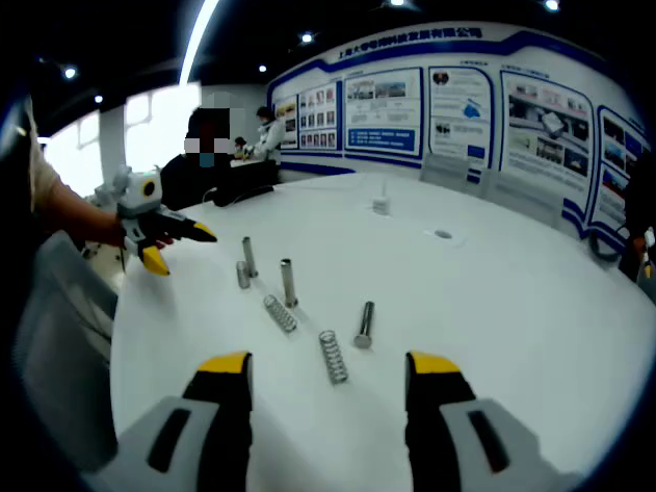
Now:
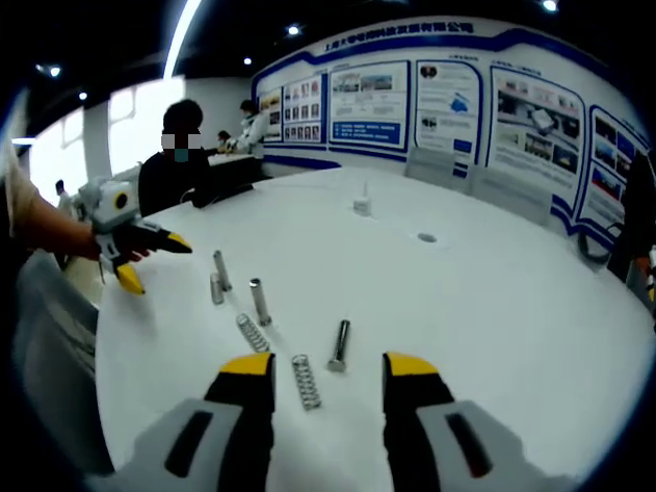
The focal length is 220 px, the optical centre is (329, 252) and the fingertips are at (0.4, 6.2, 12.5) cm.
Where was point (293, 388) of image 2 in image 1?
[320, 363]
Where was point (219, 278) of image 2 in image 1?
[246, 265]
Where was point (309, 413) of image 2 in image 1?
[336, 387]
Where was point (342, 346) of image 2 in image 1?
[367, 325]
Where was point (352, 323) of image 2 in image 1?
[375, 305]
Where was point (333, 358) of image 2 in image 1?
[359, 334]
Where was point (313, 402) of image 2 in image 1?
[340, 375]
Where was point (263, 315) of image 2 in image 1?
[290, 297]
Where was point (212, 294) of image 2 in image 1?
[238, 280]
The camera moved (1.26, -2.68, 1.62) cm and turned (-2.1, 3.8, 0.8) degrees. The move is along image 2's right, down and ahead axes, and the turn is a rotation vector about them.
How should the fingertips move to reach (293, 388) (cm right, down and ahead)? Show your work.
Same point in image 1: (320, 363)
Lens distortion: too large to triangulate
Estimated depth ≈ 16.5 cm
Right of the camera ≈ -3.2 cm
Down from the camera ≈ 12.0 cm
From the fingertips = (right, down, depth) - fingertips = (-3.2, 12.0, 16.5) - (0.4, 6.2, 12.5) = (-3.6, 5.8, 4.0) cm
Would the fingertips close on that exact spot? no
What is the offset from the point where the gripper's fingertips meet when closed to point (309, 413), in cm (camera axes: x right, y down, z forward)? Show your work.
Same point in image 1: (336, 387)
Lens distortion: too large to triangulate
Estimated depth ≈ 14.4 cm
Right of the camera ≈ -1.7 cm
Down from the camera ≈ 13.1 cm
From the fingertips = (right, down, depth) - fingertips = (-1.7, 13.1, 14.4) - (0.4, 6.2, 12.5) = (-2.1, 6.9, 1.9) cm
Would the fingertips close on that exact spot? no
